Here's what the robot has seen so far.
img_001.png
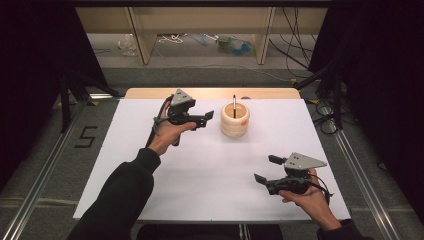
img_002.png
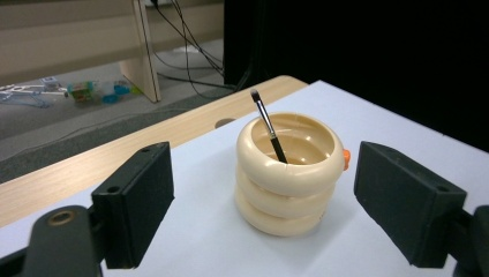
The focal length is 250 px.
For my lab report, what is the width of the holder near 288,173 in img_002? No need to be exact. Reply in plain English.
10 centimetres wide.
